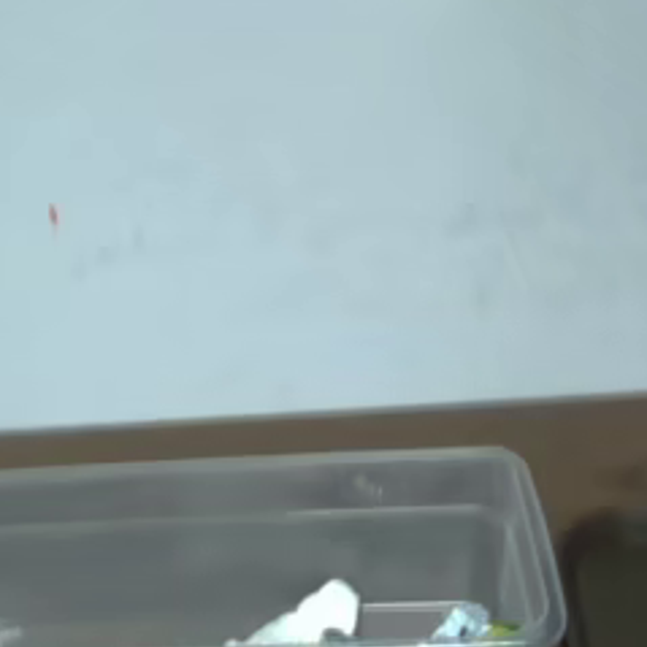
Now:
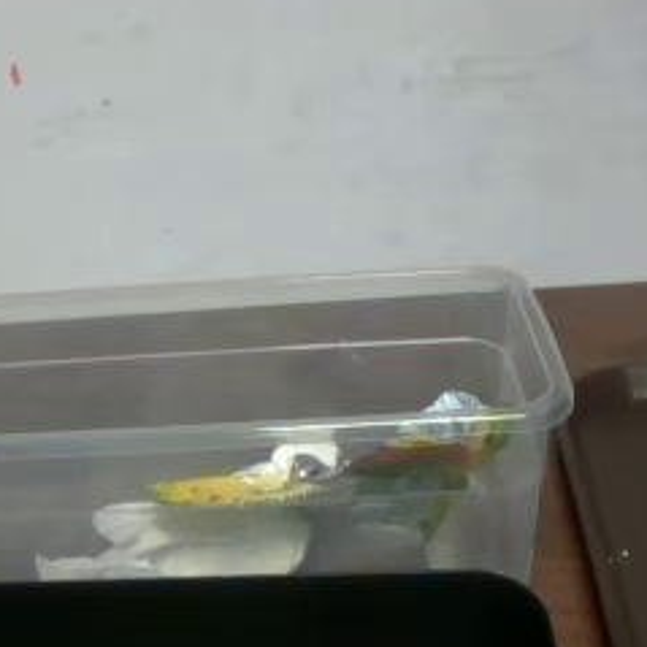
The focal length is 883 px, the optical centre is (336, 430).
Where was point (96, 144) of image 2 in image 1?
[129, 275]
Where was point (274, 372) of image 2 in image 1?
[301, 533]
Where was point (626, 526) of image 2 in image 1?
out of view
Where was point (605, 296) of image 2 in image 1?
[603, 411]
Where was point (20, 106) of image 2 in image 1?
[58, 242]
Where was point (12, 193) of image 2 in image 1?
[50, 317]
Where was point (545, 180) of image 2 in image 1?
[548, 306]
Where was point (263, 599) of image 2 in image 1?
out of view
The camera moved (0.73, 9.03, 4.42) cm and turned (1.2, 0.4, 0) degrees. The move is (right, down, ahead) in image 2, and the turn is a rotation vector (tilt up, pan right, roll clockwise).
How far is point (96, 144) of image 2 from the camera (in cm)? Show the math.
Match in image 1: (129, 275)
Lens distortion: small
With the camera's turn undone = (129, 275) rotated by (-1.2, -0.4, 0) degrees = (123, 294)
Shift in y = 294 - 144 = 150 px
Pixels from centre = 294 - 430 = -136 px
Depth = (focal length * move down - pixels from centre * move ahead) / shift = (883 * 9.03 - (-136) * 4.42) / 150 = (7973.49 - (-601.12)) / 150 = 8574.61 / 150 = 57.2 cm
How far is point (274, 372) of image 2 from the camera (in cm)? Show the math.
Match in image 1: (301, 533)
Lens distortion: small
With the camera's turn undone = (301, 533) rotated by (-1.2, -0.4, 0) degrees = (295, 552)
Shift in y = 552 - 372 = 180 px
Pixels from centre = 552 - 430 = 122 px
Depth = (focal length * move down - pixels from centre * move ahead) / shift = (883 * 9.03 - 122 * 4.42) / 180 = (7973.49 - 539.24) / 180 = 7434.25 / 180 = 41.3 cm
